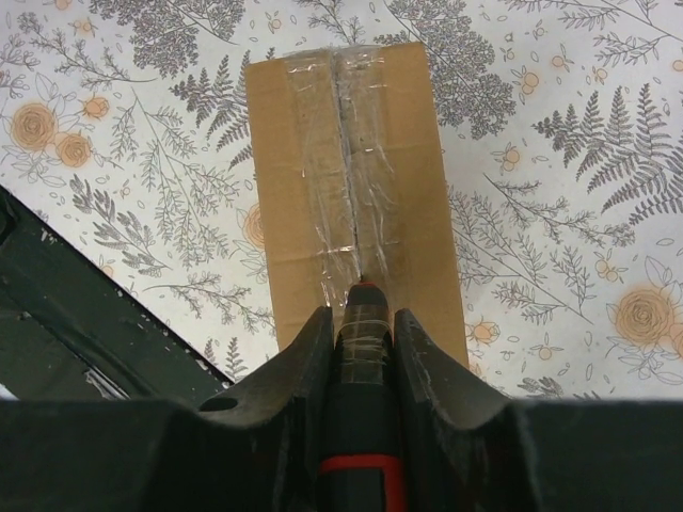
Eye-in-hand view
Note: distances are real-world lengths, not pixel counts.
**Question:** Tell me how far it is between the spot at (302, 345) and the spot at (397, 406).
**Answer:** Approximately 2.7 cm.

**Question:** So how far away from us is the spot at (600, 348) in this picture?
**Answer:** About 33.0 cm from the camera.

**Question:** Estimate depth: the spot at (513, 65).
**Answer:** Somewhere near 34.4 cm.

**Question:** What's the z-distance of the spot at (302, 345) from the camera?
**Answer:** Roughly 11.3 cm.

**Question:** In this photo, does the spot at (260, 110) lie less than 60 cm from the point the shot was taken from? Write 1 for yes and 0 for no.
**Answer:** 1

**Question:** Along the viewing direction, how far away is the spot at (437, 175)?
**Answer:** The spot at (437, 175) sits about 23.4 cm away.

